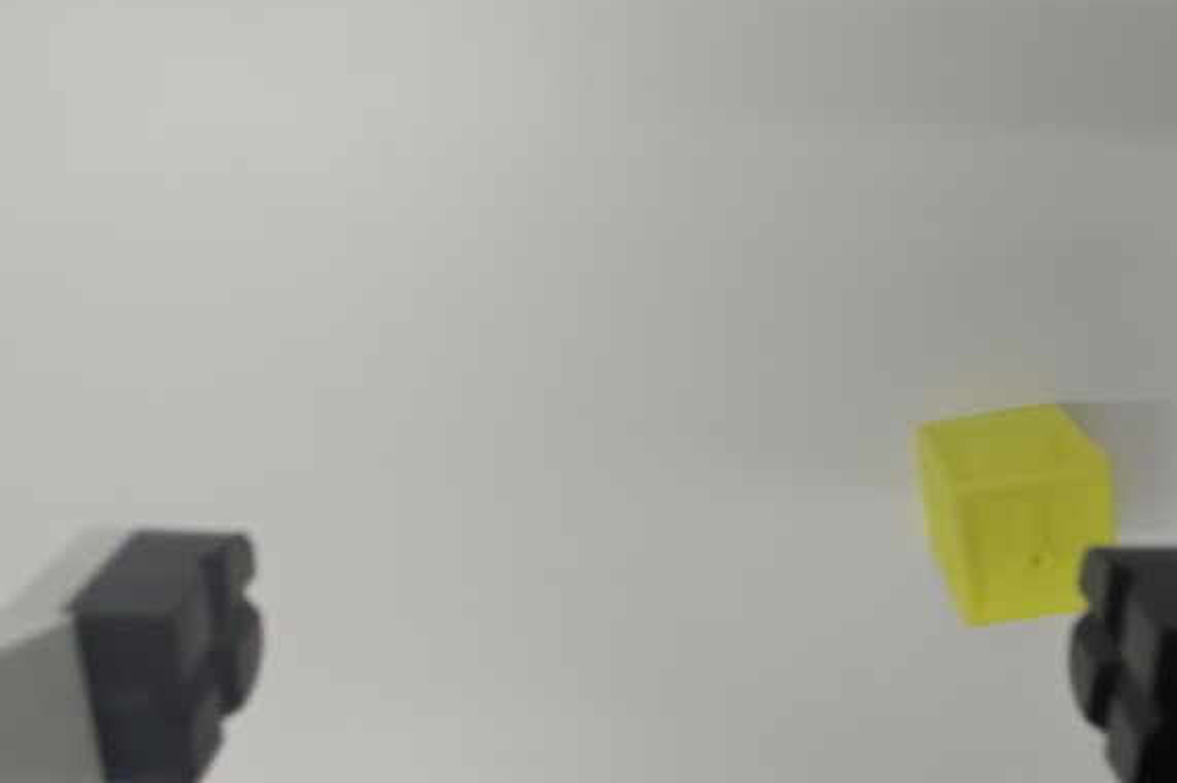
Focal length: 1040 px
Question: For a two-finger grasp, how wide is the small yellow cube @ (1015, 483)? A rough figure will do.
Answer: about 6 centimetres

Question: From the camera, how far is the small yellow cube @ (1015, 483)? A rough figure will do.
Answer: about 35 centimetres

